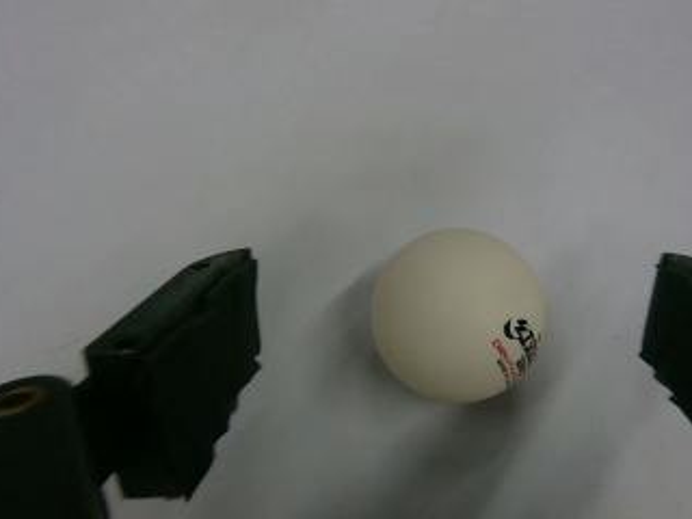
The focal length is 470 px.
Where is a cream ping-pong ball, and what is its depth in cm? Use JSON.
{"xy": [457, 305], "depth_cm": 9.4}
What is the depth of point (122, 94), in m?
0.158
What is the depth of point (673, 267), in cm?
8.7
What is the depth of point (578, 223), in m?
0.148
